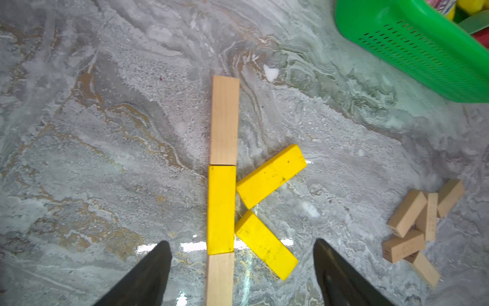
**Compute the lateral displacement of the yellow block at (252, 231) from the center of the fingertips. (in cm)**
For the yellow block at (252, 231): 1.1 cm to the right.

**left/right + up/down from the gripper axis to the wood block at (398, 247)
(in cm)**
To center the wood block at (398, 247) on the tool axis, the gripper moves 24.2 cm to the right and 15.9 cm down.

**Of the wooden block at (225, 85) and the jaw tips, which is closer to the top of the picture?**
The wooden block at (225, 85) is nearer the top of the picture than the jaw tips.

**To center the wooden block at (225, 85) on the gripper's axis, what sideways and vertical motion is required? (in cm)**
To line the gripper up with the wooden block at (225, 85) in its own frame, it should move 1.9 cm to the left and 6.3 cm up.

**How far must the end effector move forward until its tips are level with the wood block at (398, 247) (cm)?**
11.1 cm in the pointing direction.

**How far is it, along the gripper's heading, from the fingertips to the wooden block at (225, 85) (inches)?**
Approximately 5.2 in.

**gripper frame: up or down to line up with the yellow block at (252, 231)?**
In gripper coordinates, pointing straight at the yellow block at (252, 231) requires the gripper to move down.

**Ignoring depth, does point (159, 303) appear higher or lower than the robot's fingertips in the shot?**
In the shot, point (159, 303) appears lower than the robot's fingertips.

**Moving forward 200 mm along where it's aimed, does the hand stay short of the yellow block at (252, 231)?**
No

